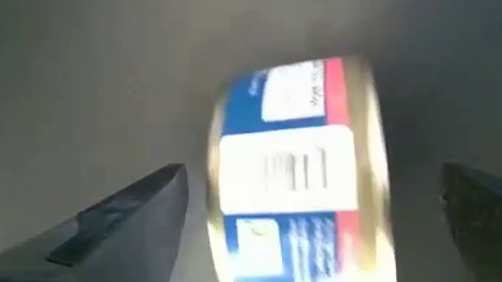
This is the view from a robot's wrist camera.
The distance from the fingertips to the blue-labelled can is 0.6 cm.
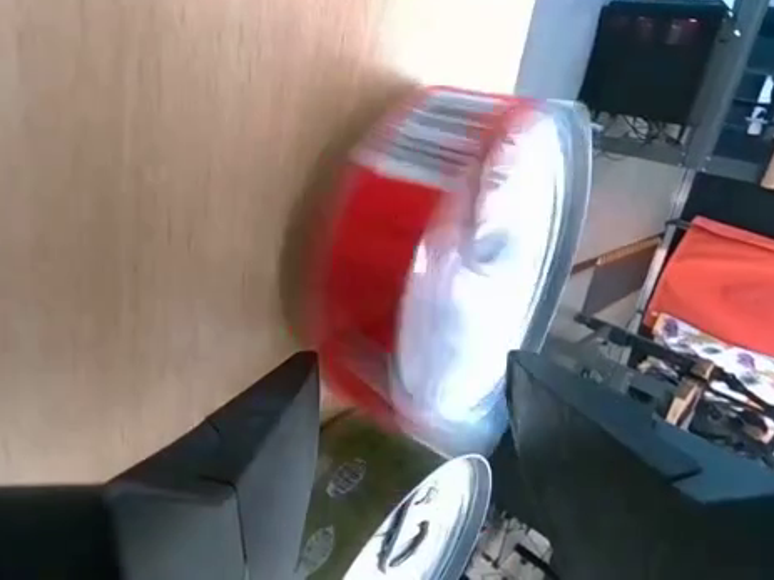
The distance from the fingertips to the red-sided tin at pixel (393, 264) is 2.2 cm.
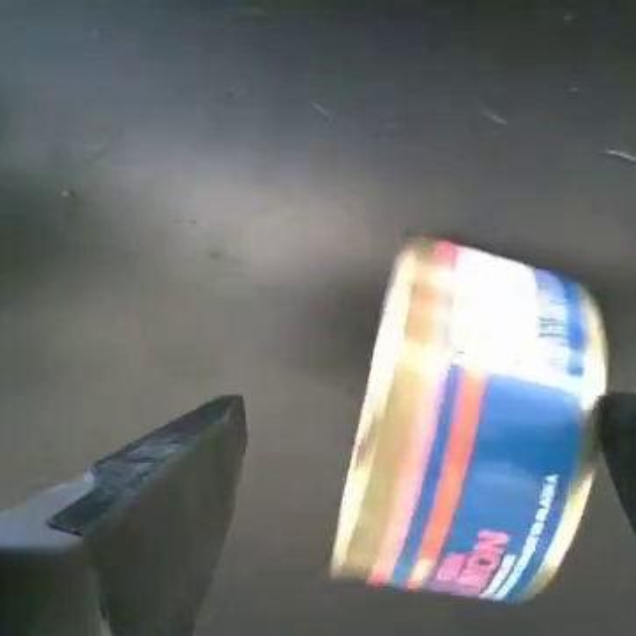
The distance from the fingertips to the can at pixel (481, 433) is 1.0 cm.
